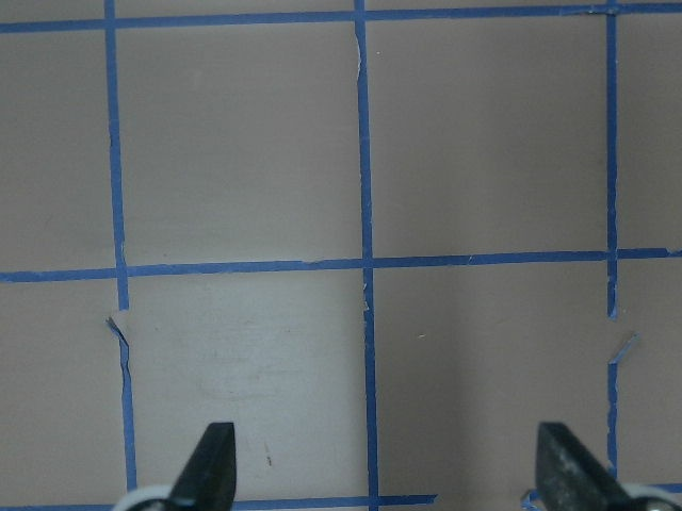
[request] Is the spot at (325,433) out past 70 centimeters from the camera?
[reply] No.
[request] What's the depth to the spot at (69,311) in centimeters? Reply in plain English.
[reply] Somewhere near 48.4 centimeters.
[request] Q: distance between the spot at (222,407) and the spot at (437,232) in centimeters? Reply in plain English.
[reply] Close to 27.4 centimeters.
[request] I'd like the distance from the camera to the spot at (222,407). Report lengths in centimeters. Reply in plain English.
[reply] The spot at (222,407) sits about 49.1 centimeters away.
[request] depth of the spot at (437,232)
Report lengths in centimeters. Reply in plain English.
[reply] That's 48.4 centimeters.
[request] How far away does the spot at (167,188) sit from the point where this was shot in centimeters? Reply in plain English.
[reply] That's 48.0 centimeters.
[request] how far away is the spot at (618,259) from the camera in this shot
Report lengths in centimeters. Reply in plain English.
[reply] I'd estimate 48.7 centimeters.
